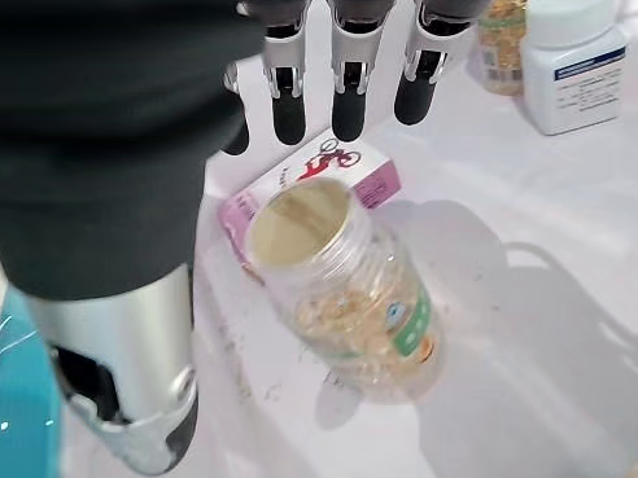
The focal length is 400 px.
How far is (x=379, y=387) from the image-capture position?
164 millimetres

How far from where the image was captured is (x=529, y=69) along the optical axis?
21.0 cm

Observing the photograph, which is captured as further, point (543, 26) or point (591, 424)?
point (543, 26)

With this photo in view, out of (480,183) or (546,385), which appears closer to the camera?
(546,385)

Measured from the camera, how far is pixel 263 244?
0.135m

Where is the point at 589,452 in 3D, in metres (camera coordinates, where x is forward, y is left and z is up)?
(0.135, -0.091, -0.072)

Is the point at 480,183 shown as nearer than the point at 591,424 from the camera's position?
No

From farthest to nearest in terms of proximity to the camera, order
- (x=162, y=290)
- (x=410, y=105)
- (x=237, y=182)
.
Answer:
(x=237, y=182)
(x=410, y=105)
(x=162, y=290)

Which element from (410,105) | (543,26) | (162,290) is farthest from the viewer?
(543,26)

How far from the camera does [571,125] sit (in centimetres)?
21.7

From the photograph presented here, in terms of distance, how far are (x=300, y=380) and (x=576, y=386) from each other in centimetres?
11.5

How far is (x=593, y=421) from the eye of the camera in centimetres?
13.9

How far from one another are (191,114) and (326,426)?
15.7 cm

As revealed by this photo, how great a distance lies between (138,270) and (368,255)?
8.3 centimetres

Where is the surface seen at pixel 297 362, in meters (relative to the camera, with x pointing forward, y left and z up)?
(0.200, 0.011, -0.061)

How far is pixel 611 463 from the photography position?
130 mm

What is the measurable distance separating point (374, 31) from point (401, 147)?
0.167m

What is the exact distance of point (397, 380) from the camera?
0.527 feet

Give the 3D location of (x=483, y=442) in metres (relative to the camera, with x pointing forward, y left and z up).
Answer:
(0.150, -0.061, -0.076)

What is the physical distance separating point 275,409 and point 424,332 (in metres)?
0.083

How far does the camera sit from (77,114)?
4.7cm

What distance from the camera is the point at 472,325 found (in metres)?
0.178
